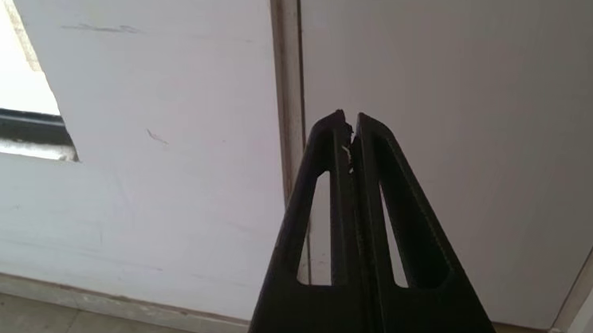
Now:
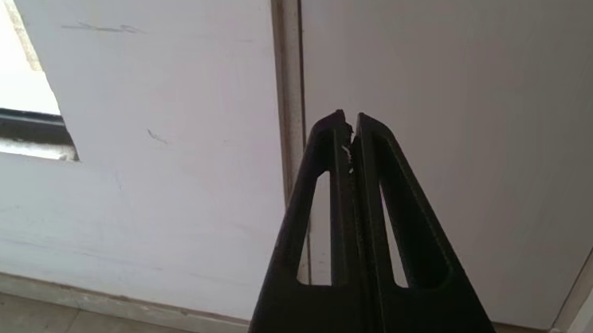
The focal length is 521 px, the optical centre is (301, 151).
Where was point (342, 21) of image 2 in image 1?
[341, 21]
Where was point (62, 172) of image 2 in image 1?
[61, 172]
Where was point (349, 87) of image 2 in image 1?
[348, 85]
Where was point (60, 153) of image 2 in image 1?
[60, 153]
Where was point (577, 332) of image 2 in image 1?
[577, 332]
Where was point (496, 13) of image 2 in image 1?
[495, 12]
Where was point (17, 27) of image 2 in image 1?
[17, 27]
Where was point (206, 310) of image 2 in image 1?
[206, 310]
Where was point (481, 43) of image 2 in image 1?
[481, 43]
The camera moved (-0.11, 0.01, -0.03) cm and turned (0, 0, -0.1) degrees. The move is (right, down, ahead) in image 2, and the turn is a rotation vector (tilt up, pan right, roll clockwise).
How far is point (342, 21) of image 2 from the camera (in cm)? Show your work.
In image 1: (341, 21)
Lens distortion: small
Without the rotation = (341, 21) rotated by (0, 0, 0.1) degrees = (341, 21)
Parallax in x = 341 − 342 = -1 px, too small to triangulate
Depth ≈ 70.8 cm
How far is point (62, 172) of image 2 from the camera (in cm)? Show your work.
In image 1: (61, 172)
Lens distortion: small
Without the rotation = (61, 172) rotated by (0, 0, 0.1) degrees = (61, 172)
Parallax in x = 61 − 62 = -1 px, too small to triangulate
Depth ≈ 99.6 cm
